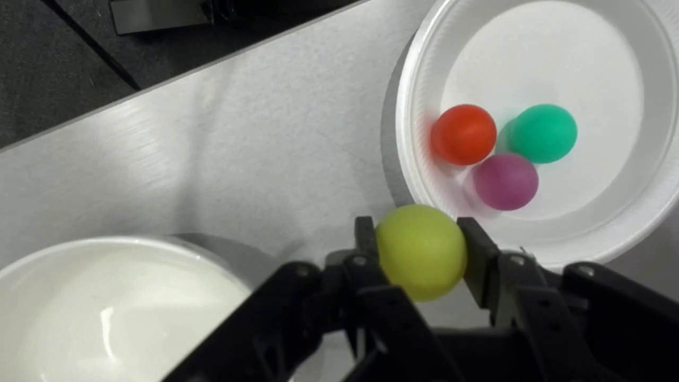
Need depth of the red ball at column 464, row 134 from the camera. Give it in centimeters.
23.8 centimeters.
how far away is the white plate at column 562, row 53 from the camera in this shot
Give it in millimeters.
275 millimeters.
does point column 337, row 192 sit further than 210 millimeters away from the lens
Yes.
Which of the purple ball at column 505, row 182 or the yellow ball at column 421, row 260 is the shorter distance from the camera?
The yellow ball.
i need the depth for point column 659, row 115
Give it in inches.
11.0 inches.
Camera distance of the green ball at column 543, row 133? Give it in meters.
0.246 meters.
